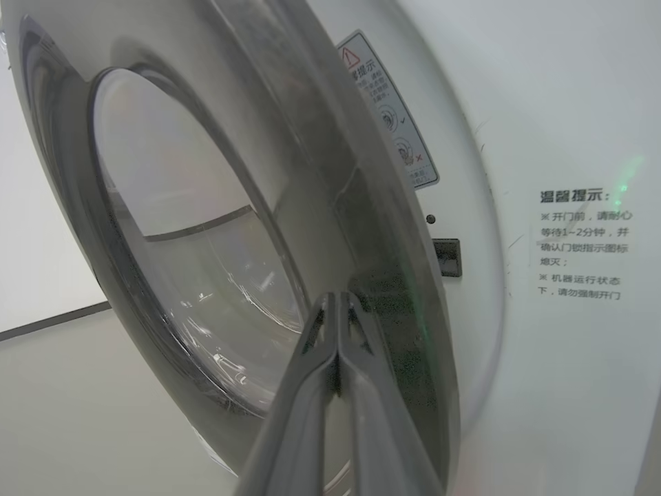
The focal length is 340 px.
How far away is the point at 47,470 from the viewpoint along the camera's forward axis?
722 mm

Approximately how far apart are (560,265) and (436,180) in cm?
6.5

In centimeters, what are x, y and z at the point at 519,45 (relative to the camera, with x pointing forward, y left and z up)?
(11.6, -6.7, 7.1)

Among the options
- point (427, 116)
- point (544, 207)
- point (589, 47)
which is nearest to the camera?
point (589, 47)

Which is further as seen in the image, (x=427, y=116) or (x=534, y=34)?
(x=427, y=116)

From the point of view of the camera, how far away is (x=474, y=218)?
16.2 centimetres

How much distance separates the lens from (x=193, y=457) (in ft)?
2.24

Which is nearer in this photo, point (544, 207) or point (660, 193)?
point (660, 193)

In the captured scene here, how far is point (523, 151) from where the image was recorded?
0.424 feet

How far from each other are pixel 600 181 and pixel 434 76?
7.6cm

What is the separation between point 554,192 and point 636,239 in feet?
0.10

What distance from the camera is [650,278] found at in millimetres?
120

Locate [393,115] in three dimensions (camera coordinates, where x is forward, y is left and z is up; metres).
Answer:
(0.164, -0.031, 0.065)

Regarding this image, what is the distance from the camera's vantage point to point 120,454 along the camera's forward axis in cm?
72.8

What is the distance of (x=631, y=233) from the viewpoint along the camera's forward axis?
0.12 metres

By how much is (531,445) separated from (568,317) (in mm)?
88

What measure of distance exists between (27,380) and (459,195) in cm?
129.2

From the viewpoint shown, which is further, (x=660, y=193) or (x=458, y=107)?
(x=458, y=107)

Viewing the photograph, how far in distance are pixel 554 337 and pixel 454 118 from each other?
0.357 ft

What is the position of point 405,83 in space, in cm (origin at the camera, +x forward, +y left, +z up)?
(15.4, -3.5, 7.6)

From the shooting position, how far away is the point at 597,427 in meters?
0.16

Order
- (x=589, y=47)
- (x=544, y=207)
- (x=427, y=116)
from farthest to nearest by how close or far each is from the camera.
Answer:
(x=427, y=116) > (x=544, y=207) > (x=589, y=47)

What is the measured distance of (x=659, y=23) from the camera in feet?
0.31
